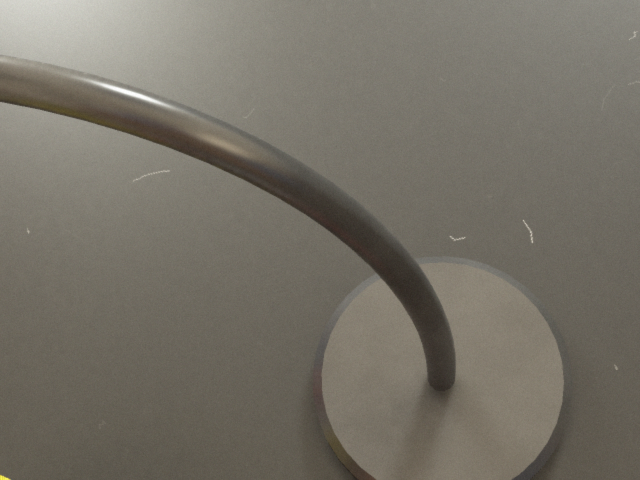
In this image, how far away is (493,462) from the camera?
0.632 metres

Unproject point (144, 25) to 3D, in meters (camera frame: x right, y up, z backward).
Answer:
(-0.103, 0.126, -0.743)

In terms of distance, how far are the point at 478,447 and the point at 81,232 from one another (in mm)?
248

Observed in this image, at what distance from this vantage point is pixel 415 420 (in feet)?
2.104

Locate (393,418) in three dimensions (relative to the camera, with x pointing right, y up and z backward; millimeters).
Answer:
(37, -91, -642)

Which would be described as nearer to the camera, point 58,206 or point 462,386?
point 462,386

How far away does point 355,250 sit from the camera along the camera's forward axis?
1.466ft

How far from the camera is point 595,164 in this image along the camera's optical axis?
0.696 meters

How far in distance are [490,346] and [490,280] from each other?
0.116ft

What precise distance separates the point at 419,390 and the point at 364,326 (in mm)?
44

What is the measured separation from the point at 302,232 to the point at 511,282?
118 millimetres

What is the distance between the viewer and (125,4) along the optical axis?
748 millimetres

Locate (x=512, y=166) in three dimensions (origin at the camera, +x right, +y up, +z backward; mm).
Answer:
(106, 41, -699)

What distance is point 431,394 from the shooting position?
2.116 ft

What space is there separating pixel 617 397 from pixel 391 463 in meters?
0.124

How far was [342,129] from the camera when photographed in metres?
0.713

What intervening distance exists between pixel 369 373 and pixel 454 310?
0.181 ft

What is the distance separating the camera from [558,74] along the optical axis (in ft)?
2.345

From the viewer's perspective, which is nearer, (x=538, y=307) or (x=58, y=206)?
(x=538, y=307)

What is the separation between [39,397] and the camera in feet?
2.221
